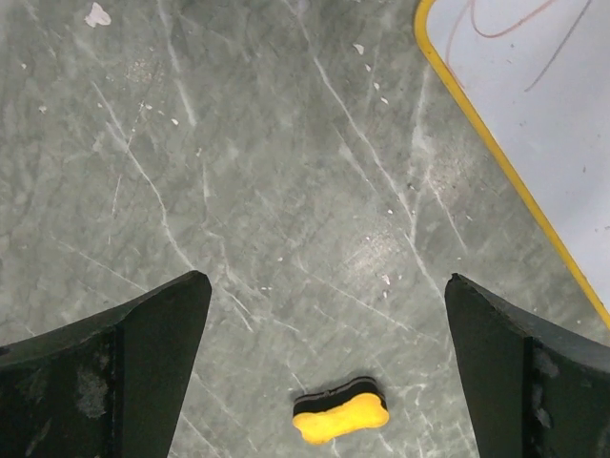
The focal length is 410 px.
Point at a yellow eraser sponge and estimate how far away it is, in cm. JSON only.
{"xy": [347, 409], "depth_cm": 31.2}
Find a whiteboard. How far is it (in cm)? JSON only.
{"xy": [608, 118], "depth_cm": 23.1}
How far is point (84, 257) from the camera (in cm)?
27.5
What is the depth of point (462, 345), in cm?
13.0
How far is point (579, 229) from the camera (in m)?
0.262
